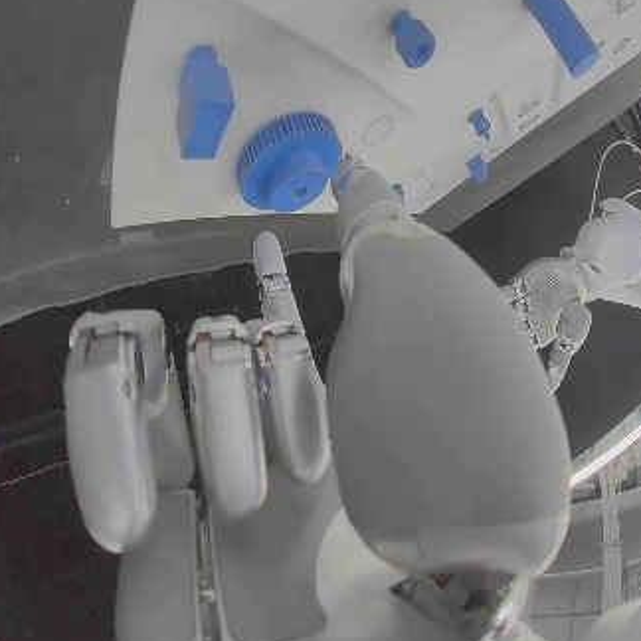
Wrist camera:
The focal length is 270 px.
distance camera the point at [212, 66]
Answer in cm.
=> Close to 6.9 cm.
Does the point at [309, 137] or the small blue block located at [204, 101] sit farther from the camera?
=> That's the point at [309, 137].
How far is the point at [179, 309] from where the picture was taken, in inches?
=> It's about 25.1 in away.
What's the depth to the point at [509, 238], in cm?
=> It's about 79.8 cm away.
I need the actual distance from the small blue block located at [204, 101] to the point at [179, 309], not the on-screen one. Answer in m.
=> About 0.660 m.
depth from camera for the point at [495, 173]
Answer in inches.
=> The depth is 15.1 in.
